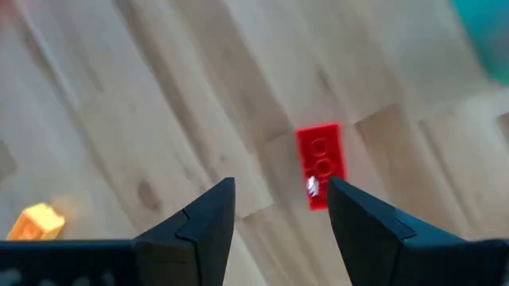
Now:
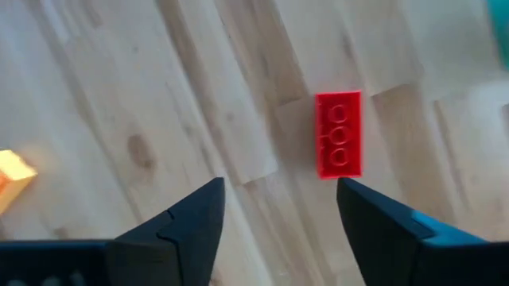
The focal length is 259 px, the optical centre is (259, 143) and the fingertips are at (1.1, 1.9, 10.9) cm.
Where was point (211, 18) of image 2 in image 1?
[196, 72]
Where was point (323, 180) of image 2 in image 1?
[317, 209]
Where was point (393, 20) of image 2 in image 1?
[366, 48]
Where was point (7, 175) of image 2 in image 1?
[42, 227]
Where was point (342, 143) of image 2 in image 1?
[327, 175]
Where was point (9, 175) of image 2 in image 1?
[43, 226]
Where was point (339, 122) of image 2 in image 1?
[321, 155]
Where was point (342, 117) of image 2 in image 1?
[323, 149]
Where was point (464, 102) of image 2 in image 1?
[453, 119]
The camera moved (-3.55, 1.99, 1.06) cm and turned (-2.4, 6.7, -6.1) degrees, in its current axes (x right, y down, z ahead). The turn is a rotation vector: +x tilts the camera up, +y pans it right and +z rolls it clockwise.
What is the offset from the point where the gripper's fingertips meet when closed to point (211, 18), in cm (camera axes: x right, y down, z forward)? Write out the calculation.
In image 1: (196, 72)
Lens distortion: small
Corrected for the turn = (196, 72) rotated by (2.4, -6.7, 6.1) degrees = (171, 49)
Shift in x = 171 - 211 = -40 px
Pixels from centre = 171 - 259 = -88 px
Depth = (focal length × move right - pixels from centre × move ahead) / shift = (259 × (-3.55) - (-88) × 1.06) / (-40) = (-919.45 - (-93.28)) / (-40) = -826.17 / (-40) = 20.7 cm
Right of the camera = (x - centre x) × depth / focal length = (211 - 259) × 20.7 / 259 = -3.8 cm
Down from the camera = (y - centre y) × depth / focal length = (18 - 143) × 20.7 / 259 = -10.0 cm
From the fingertips = (right, down, depth) - fingertips = (-3.8, -10.0, 20.7) - (1.1, 1.9, 10.9) = (-4.9, -11.9, 9.8) cm
Is that point where the fingertips would close? no
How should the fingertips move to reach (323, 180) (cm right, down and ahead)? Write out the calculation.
In image 1: (317, 209)
Lens distortion: small
Corrected for the turn = (317, 209) rotated by (2.4, -6.7, 6.1) degrees = (279, 201)
Shift in x = 279 - 323 = -44 px
Pixels from centre = 279 - 259 = 20 px
Depth = (focal length × move right - pixels from centre × move ahead) / shift = (259 × (-3.55) - 20 × 1.06) / (-44) = (-919.45 - 21.2) / (-44) = -940.65 / (-44) = 21.4 cm
Right of the camera = (x - centre x) × depth / focal length = (323 - 259) × 21.4 / 259 = 5.3 cm
Down from the camera = (y - centre y) × depth / focal length = (180 - 143) × 21.4 / 259 = 3.1 cm
From the fingertips = (right, down, depth) - fingertips = (5.3, 3.1, 21.4) - (1.1, 1.9, 10.9) = (4.2, 1.2, 10.5) cm
Is that point where the fingertips would close? no
